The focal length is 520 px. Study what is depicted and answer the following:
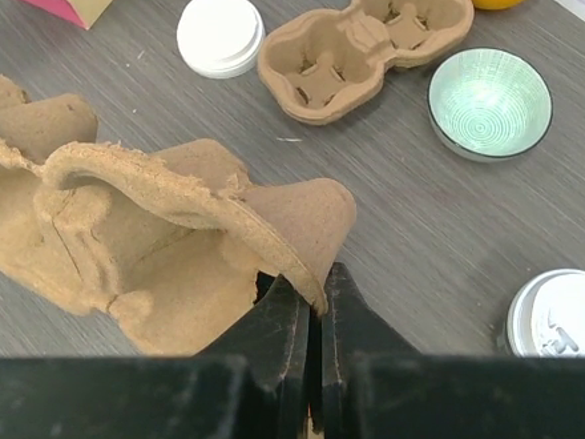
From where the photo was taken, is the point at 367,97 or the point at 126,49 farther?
the point at 126,49

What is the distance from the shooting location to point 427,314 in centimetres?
45.3

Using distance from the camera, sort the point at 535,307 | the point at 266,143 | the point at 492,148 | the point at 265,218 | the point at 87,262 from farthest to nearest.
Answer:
1. the point at 266,143
2. the point at 492,148
3. the point at 535,307
4. the point at 87,262
5. the point at 265,218

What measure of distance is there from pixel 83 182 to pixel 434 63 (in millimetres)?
461

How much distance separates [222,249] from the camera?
0.576ft

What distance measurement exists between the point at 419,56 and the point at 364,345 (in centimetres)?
43.7

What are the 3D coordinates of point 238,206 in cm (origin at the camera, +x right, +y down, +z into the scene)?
(-1.1, -0.3, 10.6)

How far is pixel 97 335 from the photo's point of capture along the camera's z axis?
463mm

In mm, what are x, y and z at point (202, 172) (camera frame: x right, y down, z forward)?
(-21, -11, 124)

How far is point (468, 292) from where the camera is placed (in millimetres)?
457

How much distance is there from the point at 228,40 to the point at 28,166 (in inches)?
16.03

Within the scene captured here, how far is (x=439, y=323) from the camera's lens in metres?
0.450

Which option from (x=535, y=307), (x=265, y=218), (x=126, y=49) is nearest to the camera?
(x=265, y=218)

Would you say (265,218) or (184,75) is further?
(184,75)

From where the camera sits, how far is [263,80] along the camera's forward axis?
0.476 m

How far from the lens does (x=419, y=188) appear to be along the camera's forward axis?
1.608 ft

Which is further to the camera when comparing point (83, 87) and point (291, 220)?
point (83, 87)

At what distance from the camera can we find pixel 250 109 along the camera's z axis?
52.6cm

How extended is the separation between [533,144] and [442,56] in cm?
15.0

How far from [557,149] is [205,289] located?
0.440m

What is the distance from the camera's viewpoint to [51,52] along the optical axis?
0.560 meters

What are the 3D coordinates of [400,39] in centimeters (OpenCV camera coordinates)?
(11.1, -18.5, 52.5)

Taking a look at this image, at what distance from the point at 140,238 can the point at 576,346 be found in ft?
1.020
